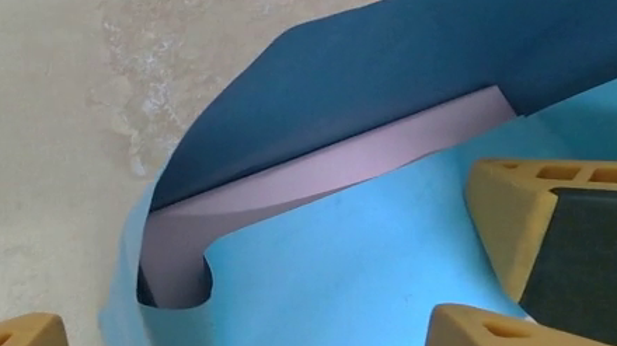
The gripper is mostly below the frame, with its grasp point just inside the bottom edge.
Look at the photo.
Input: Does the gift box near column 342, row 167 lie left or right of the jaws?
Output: Easy: right.
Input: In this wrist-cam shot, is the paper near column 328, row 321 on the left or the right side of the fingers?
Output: I'd say right.
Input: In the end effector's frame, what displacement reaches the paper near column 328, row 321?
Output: It's 23 mm to the right, 35 mm down and 38 mm forward.
